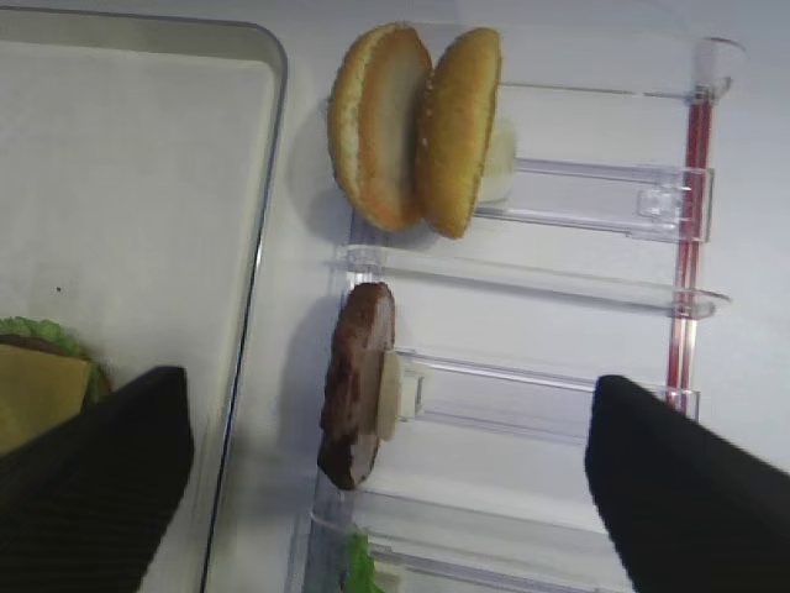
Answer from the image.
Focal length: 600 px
How far would the fingers have to move in a straight line to touch the cheese slice at (42, 386)?
Approximately 25.2 centimetres.
